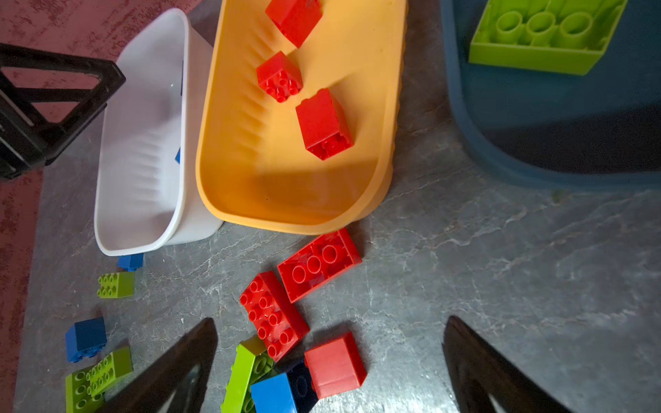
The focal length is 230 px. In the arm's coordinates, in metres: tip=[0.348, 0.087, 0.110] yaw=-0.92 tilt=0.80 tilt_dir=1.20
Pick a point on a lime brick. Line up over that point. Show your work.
Lime brick: pixel (113, 367)
Where the gripper would land: (384, 293)
Gap right in the picture ≈ -0.343 m
Gap up in the picture ≈ -0.104 m
Picture right, in the arm's axes = (cos(yaw), sin(yaw)) = (cos(-0.92), sin(-0.92)) = (0.606, -0.796)
Picture up, in the arm's axes = (-sin(yaw), cos(yaw)) = (0.796, 0.606)
Move = gap right × picture right + gap up × picture up = -0.343 × (0.606, -0.796) + (-0.104) × (0.796, 0.606) = (-0.291, 0.210) m
Goal = tip + move = (0.348, 0.087) + (-0.291, 0.210) = (0.057, 0.297) m
Distance to move = √((-0.291)² + 0.210²) = 0.359 m
Lined up to begin with (within 0.02 m)? 0.359 ≥ 0.02, so no
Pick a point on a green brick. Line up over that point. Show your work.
Green brick: pixel (115, 283)
Where the gripper would land: (384, 293)
Gap right in the picture ≈ -0.361 m
Gap up in the picture ≈ -0.009 m (measured parallel to the ground, though from here the point appears above the landing spot)
Picture right, in the arm's axes = (cos(yaw), sin(yaw)) = (cos(-0.92), sin(-0.92)) = (0.606, -0.796)
Picture up, in the arm's axes = (-sin(yaw), cos(yaw)) = (0.796, 0.606)
Move = gap right × picture right + gap up × picture up = -0.361 × (0.606, -0.796) + (-0.009) × (0.796, 0.606) = (-0.226, 0.282) m
Goal = tip + move = (0.348, 0.087) + (-0.226, 0.282) = (0.122, 0.369) m
Distance to move = √((-0.226)² + 0.282²) = 0.361 m
Lined up to begin with (within 0.02 m)? 0.361 ≥ 0.02, so no
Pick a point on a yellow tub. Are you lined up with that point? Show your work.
Yellow tub: pixel (267, 185)
Where the gripper would land: (384, 293)
Gap right in the picture ≈ -0.112 m
Gap up in the picture ≈ 0.092 m
Picture right, in the arm's axes = (cos(yaw), sin(yaw)) = (cos(-0.92), sin(-0.92)) = (0.606, -0.796)
Picture up, in the arm's axes = (-sin(yaw), cos(yaw)) = (0.796, 0.606)
Move = gap right × picture right + gap up × picture up = -0.112 × (0.606, -0.796) + 0.092 × (0.796, 0.606) = (0.005, 0.145) m
Goal = tip + move = (0.348, 0.087) + (0.005, 0.145) = (0.353, 0.232) m
Distance to move = √(0.005² + 0.145²) = 0.145 m
Lined up (within 0.02 m)? 0.145 ≥ 0.02, so no
